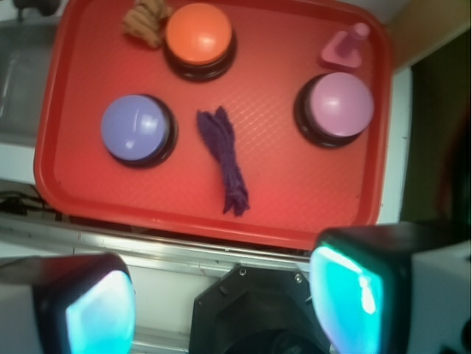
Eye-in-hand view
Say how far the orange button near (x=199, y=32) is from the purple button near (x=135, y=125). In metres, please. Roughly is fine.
0.11 m
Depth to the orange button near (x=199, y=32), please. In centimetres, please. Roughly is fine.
23 cm
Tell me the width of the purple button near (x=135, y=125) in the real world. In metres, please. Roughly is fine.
0.07 m
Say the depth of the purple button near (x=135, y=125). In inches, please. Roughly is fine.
10 in
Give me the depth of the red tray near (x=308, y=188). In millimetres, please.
276 mm
